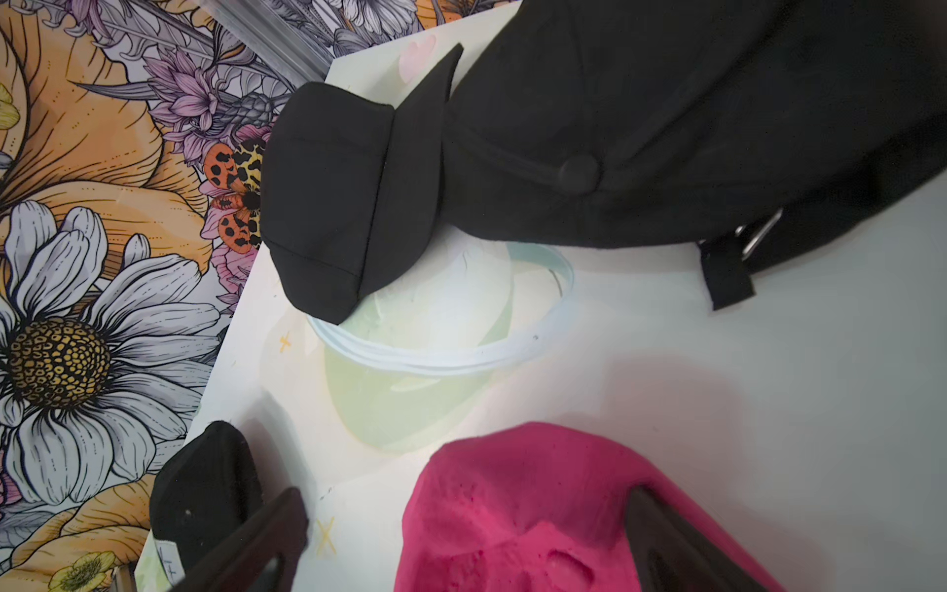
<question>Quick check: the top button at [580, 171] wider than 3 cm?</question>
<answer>No</answer>
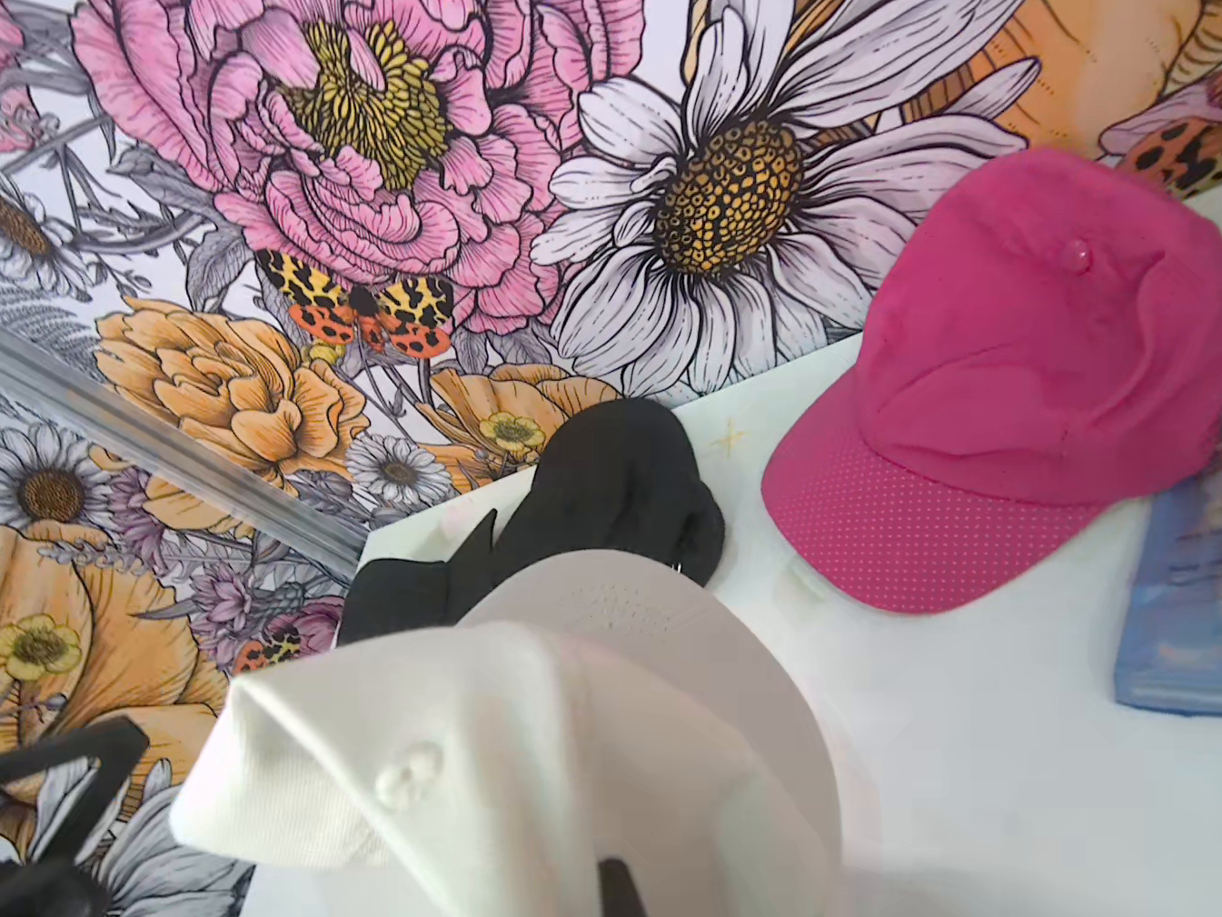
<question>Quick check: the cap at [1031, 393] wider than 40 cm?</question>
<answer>No</answer>
